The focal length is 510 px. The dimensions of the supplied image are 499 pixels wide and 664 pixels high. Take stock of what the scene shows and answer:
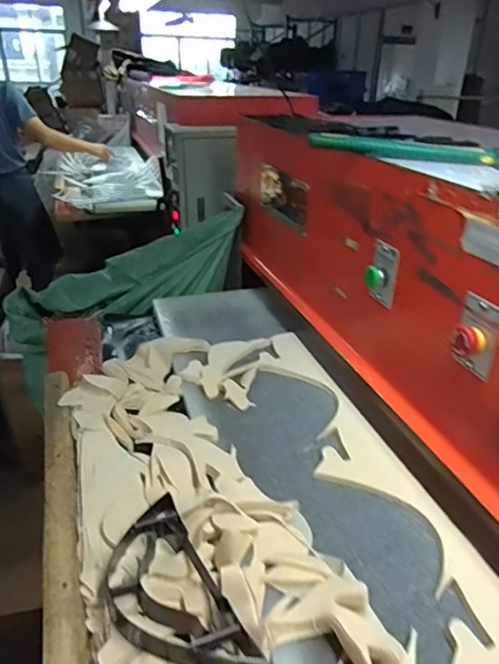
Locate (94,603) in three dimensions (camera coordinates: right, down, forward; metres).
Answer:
(-0.173, 0.303, 0.566)

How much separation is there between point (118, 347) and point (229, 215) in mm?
451

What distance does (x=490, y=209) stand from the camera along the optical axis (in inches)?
21.92

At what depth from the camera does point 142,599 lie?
0.57 metres

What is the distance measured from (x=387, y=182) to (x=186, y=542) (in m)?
0.56

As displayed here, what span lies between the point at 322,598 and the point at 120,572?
9.33 inches

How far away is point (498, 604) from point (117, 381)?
0.69 meters

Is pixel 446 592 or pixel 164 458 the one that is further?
pixel 164 458

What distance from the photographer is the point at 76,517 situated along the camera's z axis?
67.8 cm

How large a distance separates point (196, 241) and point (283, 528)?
2.886 ft

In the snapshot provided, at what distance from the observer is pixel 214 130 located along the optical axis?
1.62m

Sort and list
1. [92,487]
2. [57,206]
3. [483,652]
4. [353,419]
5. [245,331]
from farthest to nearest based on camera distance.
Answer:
[57,206], [245,331], [353,419], [92,487], [483,652]

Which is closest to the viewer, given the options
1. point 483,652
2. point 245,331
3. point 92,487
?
point 483,652

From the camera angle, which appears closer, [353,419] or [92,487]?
[92,487]

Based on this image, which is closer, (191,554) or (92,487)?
(191,554)

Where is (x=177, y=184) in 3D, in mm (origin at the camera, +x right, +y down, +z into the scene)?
(-254, -527, 1857)

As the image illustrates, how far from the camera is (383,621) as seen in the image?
554 mm

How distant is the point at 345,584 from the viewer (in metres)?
0.56

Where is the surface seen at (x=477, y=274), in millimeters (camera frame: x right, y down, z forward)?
(265, -67, 591)

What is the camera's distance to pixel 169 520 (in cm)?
66.4

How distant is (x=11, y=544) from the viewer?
1.81 meters

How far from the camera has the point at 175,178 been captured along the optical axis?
1.87 meters

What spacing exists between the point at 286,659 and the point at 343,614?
74mm
